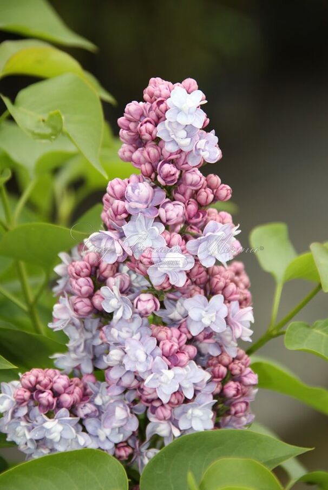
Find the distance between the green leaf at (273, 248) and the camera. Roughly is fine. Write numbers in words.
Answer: Twenty-three inches.
